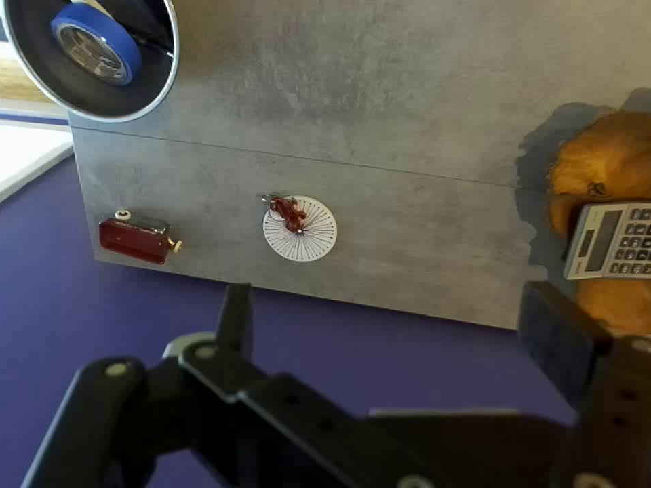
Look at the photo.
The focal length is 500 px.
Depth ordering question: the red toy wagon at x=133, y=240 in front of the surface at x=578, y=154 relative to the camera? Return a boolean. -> false
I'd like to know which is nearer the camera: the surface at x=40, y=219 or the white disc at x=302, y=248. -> The white disc at x=302, y=248 is in front.
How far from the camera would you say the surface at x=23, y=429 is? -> Roughly 55.4 centimetres.
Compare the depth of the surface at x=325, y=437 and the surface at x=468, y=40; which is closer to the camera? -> The surface at x=325, y=437, by the look of it.
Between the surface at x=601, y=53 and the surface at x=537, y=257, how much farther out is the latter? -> 14.3 centimetres.
